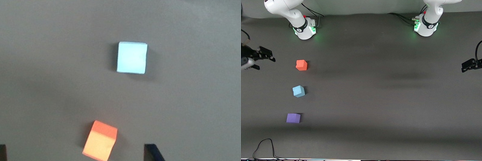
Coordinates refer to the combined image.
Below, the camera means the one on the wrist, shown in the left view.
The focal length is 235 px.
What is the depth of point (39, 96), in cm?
61.3
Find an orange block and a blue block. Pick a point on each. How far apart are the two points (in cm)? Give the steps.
Orange block: pixel (99, 141), depth ≈ 54.2 cm
Blue block: pixel (131, 56), depth ≈ 50.2 cm
Difference across the image ≈ 20.6 cm
Depth difference = 54.2 - 50.2 = 4.0 cm
Total distance = sqrt(difference across the image^2 + depth difference^2) = sqrt(20.6^2 + 4.0^2) = 21.0 cm
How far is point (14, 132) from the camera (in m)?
0.644
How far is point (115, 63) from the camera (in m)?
0.565
